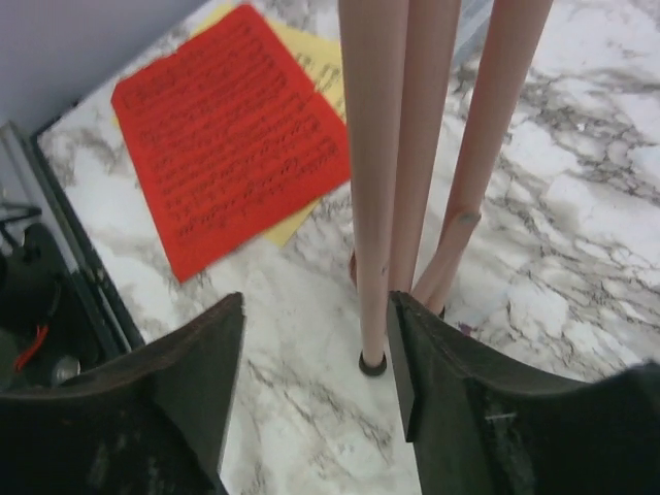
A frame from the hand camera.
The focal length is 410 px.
Query: what is distance of the spot at (46,326) to the camera
A rough figure will do. Write numbers in words.
Result: Three hundred eighty-one millimetres.
Query: farther from camera: the spot at (146,224) or the spot at (562,226)?
Result: The spot at (146,224).
Query: What's the distance to the spot at (449,124) from the camera position? A rough figure will do. Write numbers in words.
Result: Three hundred sixty-three millimetres.
Query: For the log: distance between the spot at (421,309) and the spot at (46,326)? A rough figure will do. Write numbers in words.
Result: Four hundred one millimetres.
Query: How far does the camera sit from the spot at (421,309)? A rough figure will do. Write numbers in words.
Result: One hundred twenty millimetres.
Query: How far would I have to move to get from the spot at (527,139) to the spot at (571,466) in a straight line? A rough figure will do. Write numbers in words.
Result: Three hundred forty-seven millimetres.
